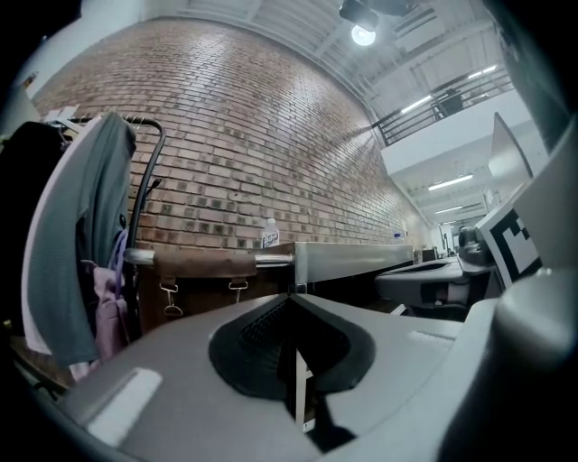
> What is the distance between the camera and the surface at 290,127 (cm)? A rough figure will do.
98 centimetres
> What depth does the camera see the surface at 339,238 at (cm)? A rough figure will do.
104 centimetres
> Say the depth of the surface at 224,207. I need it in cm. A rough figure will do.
63 centimetres
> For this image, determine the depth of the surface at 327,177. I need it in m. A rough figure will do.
1.10 metres
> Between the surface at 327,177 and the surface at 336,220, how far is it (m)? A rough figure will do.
0.38 metres
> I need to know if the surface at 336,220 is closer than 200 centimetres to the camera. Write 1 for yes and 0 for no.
1
